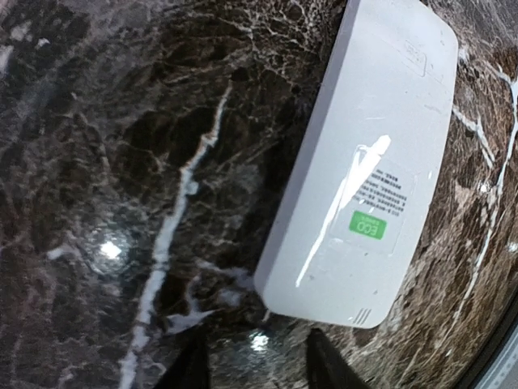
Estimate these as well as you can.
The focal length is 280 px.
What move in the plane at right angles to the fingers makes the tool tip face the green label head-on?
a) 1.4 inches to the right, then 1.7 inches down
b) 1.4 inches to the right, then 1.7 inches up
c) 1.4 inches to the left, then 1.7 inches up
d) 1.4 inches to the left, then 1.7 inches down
b) 1.4 inches to the right, then 1.7 inches up
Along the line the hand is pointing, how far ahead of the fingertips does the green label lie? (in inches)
0.5 inches.
